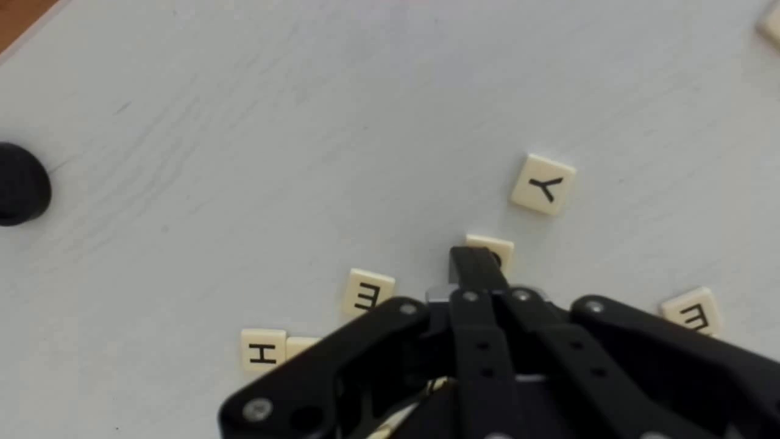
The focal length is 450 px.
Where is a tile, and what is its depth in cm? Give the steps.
Position in the image: (545, 178)
Edges: (534, 210), (551, 160)
Size in the image = sqrt((551 - 534)**2 + (210 - 160)**2) = 53 px
Physical size ~ 1.9 cm
Depth = focal length * physical size / size in the image = 450 * 1.9 / 53 = 16.1 cm
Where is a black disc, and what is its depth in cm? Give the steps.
Position in the image: (25, 185)
Edges: (25, 150), (25, 221)
Size in the image = 221 - 150 = 71 px
Physical size ~ 2.7 cm
Depth = focal length * physical size / size in the image = 450 * 2.7 / 71 = 17.1 cm
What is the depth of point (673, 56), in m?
0.152
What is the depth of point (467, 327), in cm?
10.5
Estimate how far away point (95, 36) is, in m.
0.158
